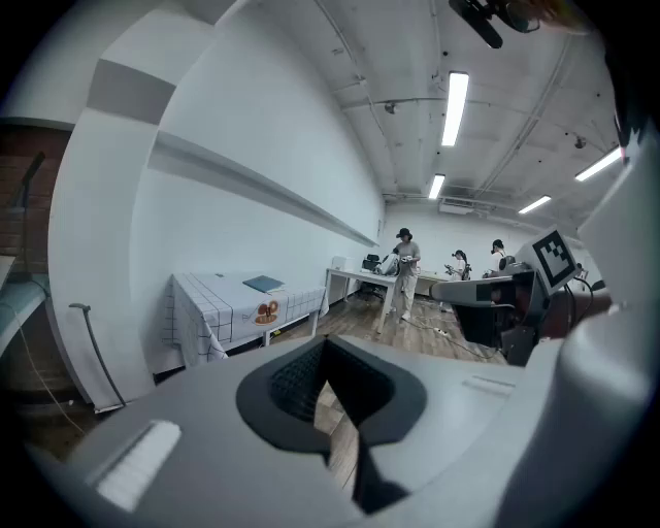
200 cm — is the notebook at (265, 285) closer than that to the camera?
yes

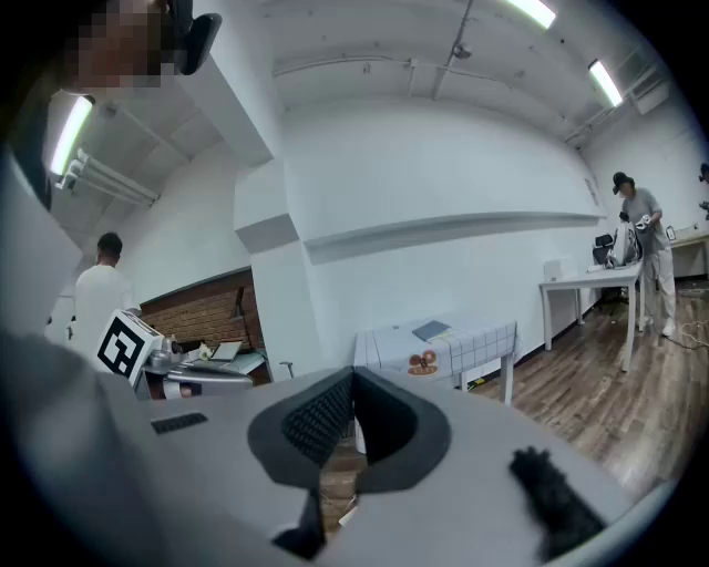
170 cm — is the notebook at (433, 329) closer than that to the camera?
yes

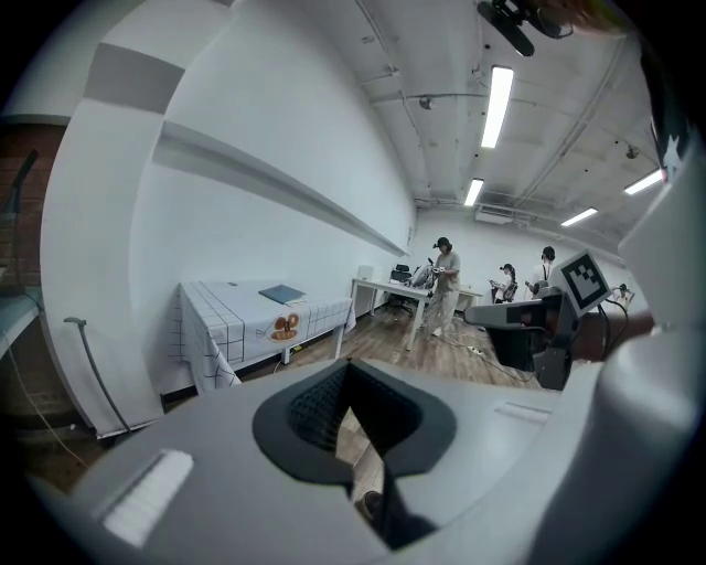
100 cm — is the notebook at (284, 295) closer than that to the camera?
yes

